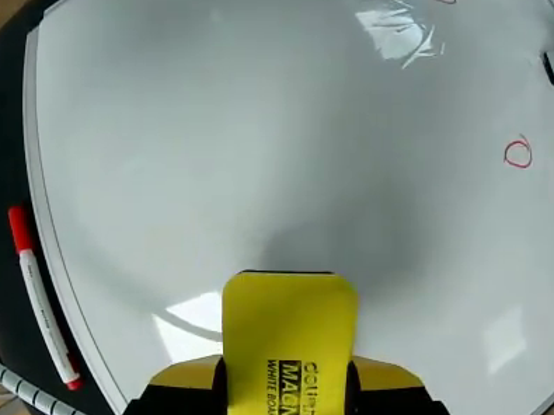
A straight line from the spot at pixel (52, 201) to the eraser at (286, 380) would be 20 centimeters long.
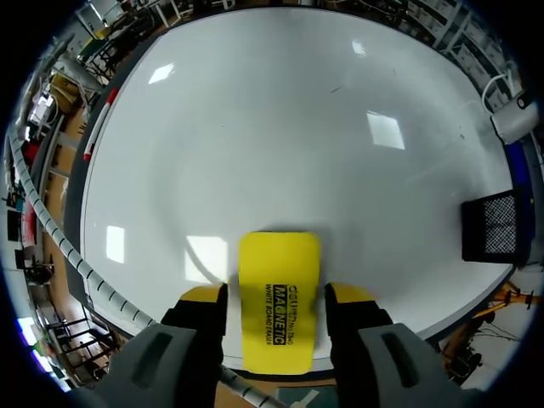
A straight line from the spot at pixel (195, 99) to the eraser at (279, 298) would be 20 centimeters long.
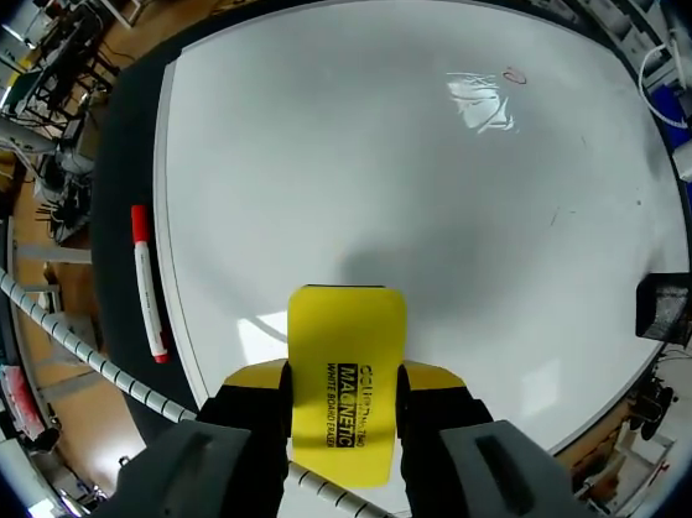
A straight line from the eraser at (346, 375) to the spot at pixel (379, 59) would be 25 centimeters long.
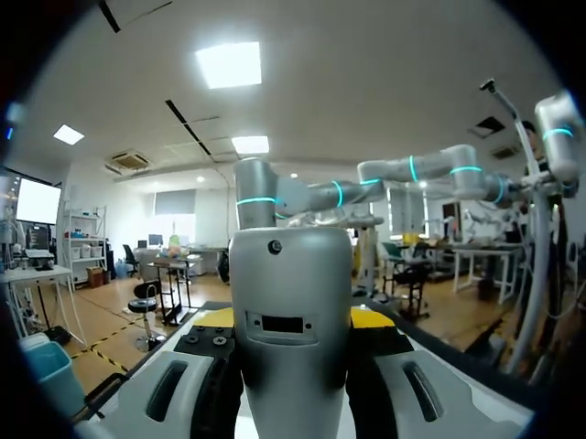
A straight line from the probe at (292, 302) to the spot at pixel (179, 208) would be 541 centimeters long.
